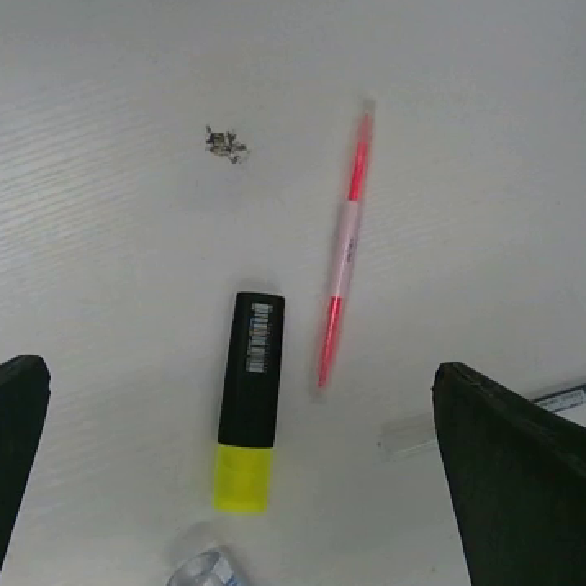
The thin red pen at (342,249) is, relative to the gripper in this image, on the right.
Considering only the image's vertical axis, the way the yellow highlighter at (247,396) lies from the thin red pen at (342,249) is down.
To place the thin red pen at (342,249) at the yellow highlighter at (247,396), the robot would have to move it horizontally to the left in the image.
